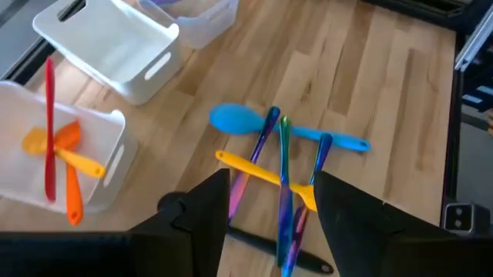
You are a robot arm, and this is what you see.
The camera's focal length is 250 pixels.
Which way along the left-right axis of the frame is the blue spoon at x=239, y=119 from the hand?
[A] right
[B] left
B

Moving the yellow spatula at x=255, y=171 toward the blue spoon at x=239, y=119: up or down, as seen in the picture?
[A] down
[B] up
B

